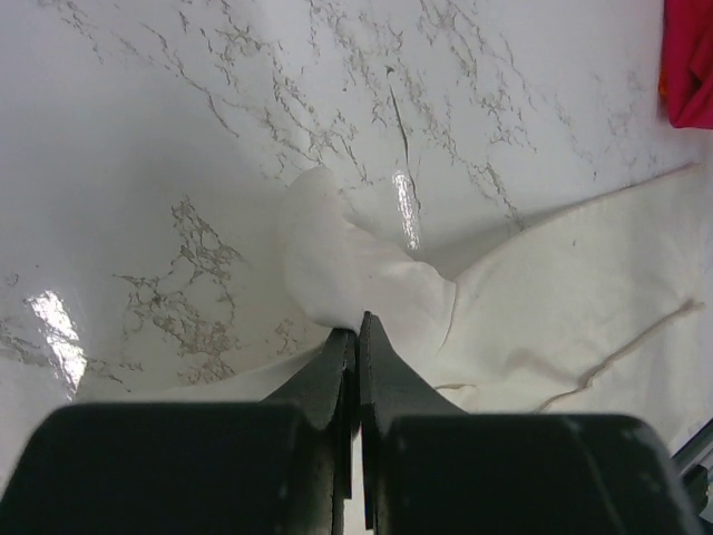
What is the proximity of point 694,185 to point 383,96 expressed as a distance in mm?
421

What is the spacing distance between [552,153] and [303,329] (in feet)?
0.859

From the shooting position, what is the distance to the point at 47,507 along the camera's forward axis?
0.098 ft

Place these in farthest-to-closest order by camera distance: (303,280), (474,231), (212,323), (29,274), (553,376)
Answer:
(553,376) → (474,231) → (212,323) → (29,274) → (303,280)

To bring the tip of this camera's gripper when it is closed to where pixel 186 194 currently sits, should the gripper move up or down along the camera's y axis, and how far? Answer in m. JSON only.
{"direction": "up", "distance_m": 0.060}

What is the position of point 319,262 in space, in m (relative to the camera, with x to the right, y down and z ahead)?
(-0.016, -0.002, 0.159)

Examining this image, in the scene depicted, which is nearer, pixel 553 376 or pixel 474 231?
pixel 474 231

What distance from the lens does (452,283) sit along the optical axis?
1.117ft

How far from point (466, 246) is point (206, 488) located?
32.8 centimetres

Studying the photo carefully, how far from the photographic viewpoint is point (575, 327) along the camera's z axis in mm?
426

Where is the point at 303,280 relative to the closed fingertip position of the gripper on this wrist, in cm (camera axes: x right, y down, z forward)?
(-2.0, -1.5, 1.0)

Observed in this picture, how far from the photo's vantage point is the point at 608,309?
0.449 meters

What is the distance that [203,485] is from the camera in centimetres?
3.1

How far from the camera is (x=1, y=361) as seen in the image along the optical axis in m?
0.212

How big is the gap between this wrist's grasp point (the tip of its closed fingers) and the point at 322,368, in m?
0.054

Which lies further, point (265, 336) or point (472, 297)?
point (472, 297)

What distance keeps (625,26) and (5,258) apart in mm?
508

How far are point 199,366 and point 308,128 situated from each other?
0.518ft

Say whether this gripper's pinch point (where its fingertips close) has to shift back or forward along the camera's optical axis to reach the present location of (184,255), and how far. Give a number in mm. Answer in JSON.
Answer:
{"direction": "forward", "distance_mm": 96}

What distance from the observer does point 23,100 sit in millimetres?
202

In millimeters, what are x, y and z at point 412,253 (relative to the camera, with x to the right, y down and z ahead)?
(37, -11, 321)

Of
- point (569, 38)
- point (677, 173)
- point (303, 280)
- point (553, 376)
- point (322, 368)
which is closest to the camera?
point (322, 368)

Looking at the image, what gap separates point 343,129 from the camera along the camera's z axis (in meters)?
0.281

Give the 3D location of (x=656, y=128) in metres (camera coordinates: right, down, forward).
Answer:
(0.304, -0.145, 0.446)

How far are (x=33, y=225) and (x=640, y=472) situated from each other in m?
0.257

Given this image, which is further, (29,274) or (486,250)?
(486,250)

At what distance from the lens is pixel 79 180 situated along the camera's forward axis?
0.711 ft
